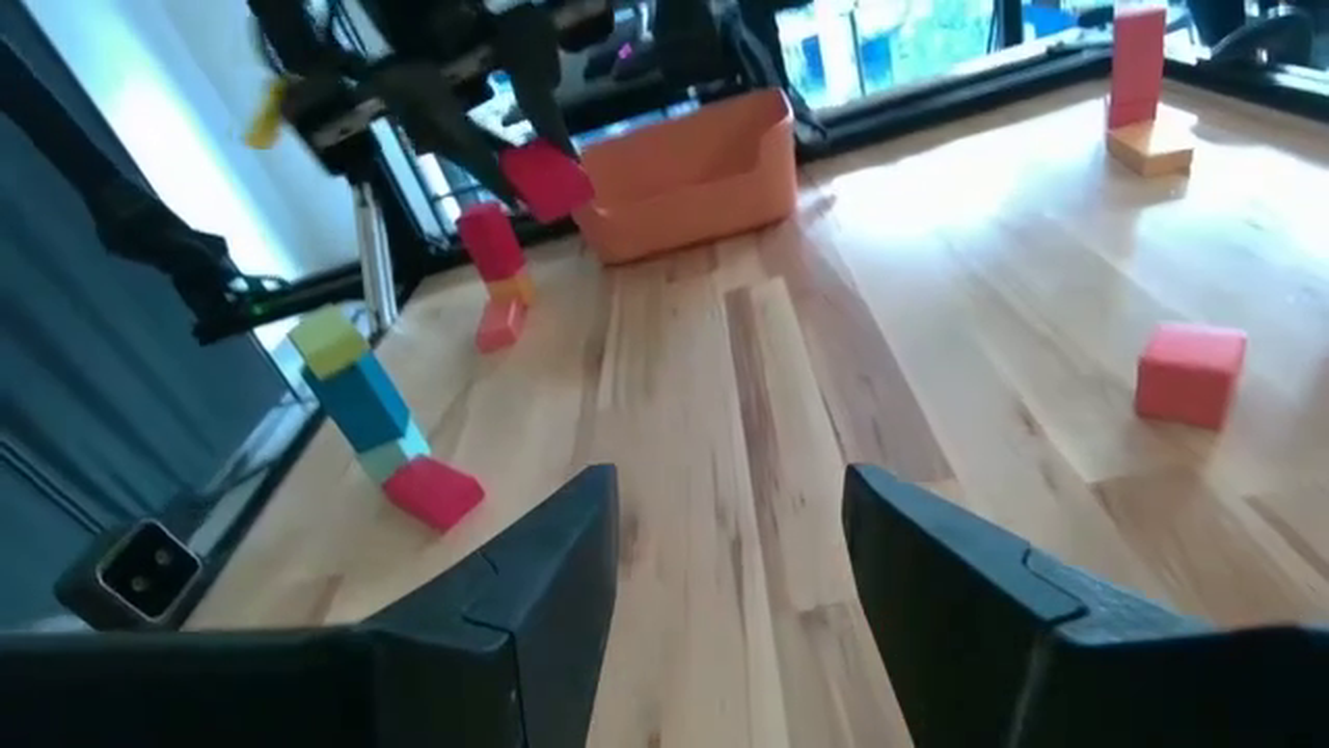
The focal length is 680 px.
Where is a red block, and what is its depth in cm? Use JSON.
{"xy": [1192, 356], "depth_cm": 26.7}
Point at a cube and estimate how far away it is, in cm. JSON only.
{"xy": [358, 393], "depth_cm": 37.4}
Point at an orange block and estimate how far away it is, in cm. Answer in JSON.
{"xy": [505, 312], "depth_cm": 54.5}
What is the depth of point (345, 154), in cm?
35.5
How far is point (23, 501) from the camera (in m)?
1.68
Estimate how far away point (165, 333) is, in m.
2.22
